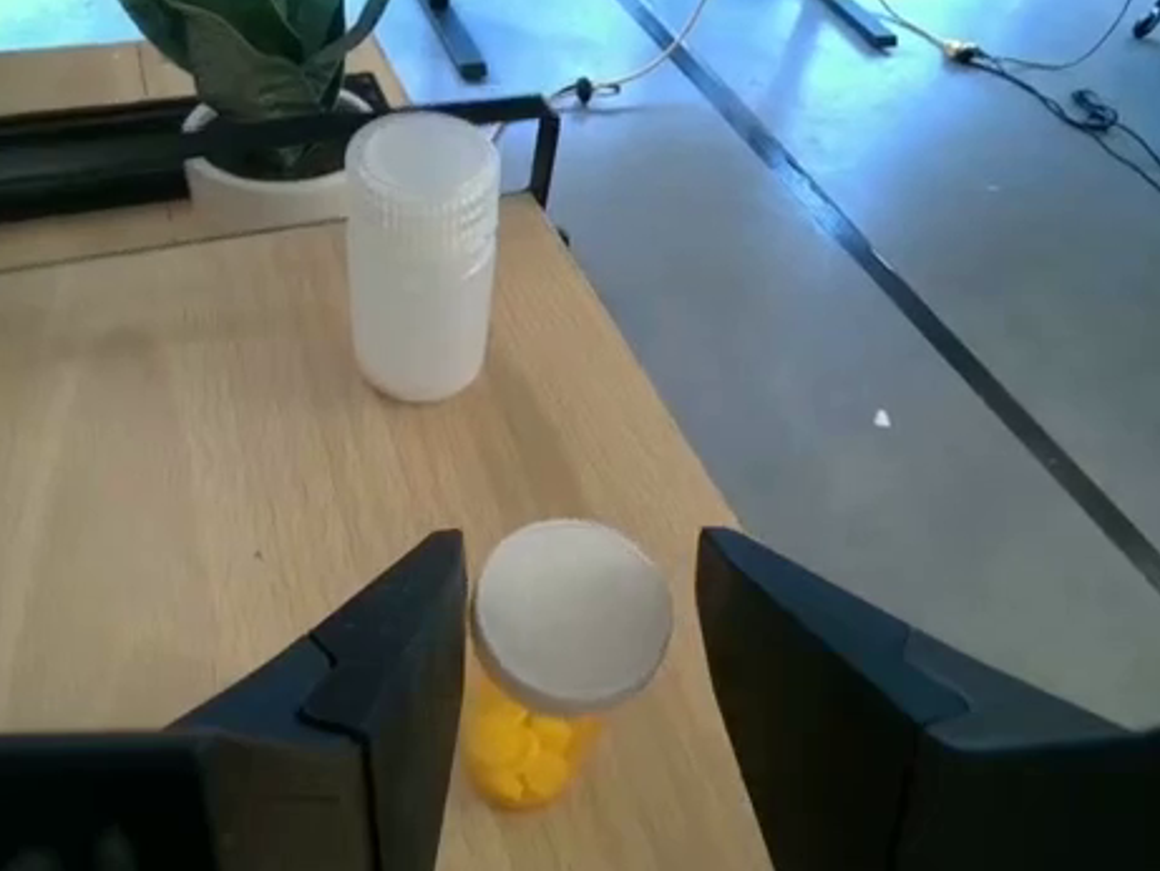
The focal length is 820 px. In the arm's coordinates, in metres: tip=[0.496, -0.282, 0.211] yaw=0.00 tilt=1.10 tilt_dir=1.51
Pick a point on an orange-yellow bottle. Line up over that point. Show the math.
Orange-yellow bottle: pixel (569, 600)
Spot straight below the gripper: (593, 565)
Gap right in the image ≈ -0.004 m
Gap up in the image ≈ -0.005 m
Image right, in the arm's axes = (cos(yaw), sin(yaw)) = (cos(0.00), sin(0.00)) = (1.000, 0.000)
Image up, in the arm's axes = (-sin(yaw), cos(yaw)) = (0.000, 1.000)
Move = gap right · image right + gap up · image up = -0.004 · (1.000, 0.000) + (-0.005) · (0.000, 1.000) = (-0.004, -0.005) m
Goal = tip + move = (0.496, -0.282) + (-0.004, -0.005) = (0.492, -0.287) m
Length of the move = √((-0.004)² + (-0.005)²) = 0.006 m
Lined up before moving (within 0.02 m)? 0.006 < 0.02, so yes
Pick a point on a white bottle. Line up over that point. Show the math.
White bottle: pixel (418, 159)
Spot straight below the gripper: (593, 565)
Gap right in the image ≈ -0.032 m
Gap up in the image ≈ 0.093 m
Image right, in the arm's axes = (cos(yaw), sin(yaw)) = (cos(0.00), sin(0.00)) = (1.000, 0.000)
Image up, in the arm's axes = (-sin(yaw), cos(yaw)) = (0.000, 1.000)
Move = gap right · image right + gap up · image up = -0.032 · (1.000, 0.000) + 0.093 · (0.000, 1.000) = (-0.032, 0.093) m
Goal = tip + move = (0.496, -0.282) + (-0.032, 0.093) = (0.464, -0.189) m
Length of the move = √((-0.032)² + 0.093²) = 0.098 m
Lined up before moving (within 0.02 m)? 0.098 ≥ 0.02, so no
